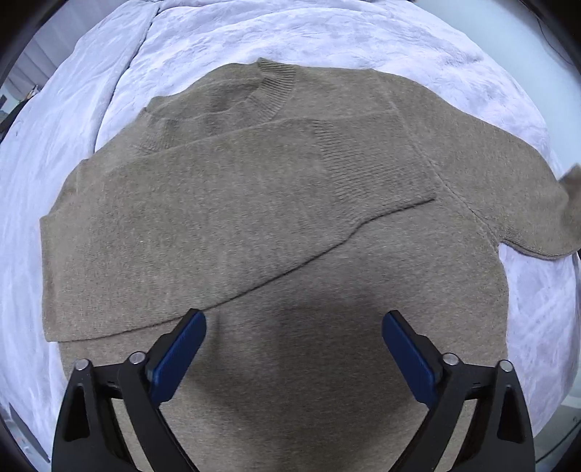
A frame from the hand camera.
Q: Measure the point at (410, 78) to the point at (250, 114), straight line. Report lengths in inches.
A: Just about 6.7 inches.
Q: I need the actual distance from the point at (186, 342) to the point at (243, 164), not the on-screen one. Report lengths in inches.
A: About 4.9 inches.
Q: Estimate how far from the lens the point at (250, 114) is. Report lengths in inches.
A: Depth: 6.3 inches.
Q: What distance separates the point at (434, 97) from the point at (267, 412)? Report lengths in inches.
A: Close to 12.2 inches.
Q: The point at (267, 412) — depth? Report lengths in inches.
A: Close to 4.5 inches.
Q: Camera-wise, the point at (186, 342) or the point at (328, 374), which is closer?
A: The point at (186, 342) is nearer.
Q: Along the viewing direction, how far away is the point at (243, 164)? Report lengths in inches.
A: 6.1 inches.
